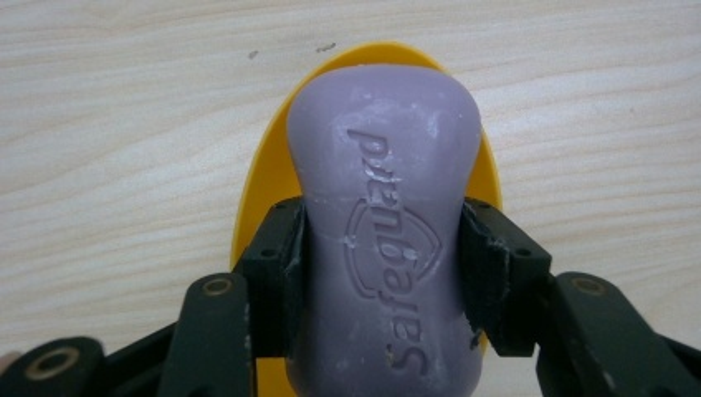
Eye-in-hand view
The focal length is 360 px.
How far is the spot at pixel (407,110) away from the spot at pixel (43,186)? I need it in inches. 6.7
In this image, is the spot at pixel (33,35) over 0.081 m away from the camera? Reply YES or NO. YES
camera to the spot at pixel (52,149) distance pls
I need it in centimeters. 15.8
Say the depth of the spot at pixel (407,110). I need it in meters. 0.073
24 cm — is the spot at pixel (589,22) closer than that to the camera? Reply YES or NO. YES
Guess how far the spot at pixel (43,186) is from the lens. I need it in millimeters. 158
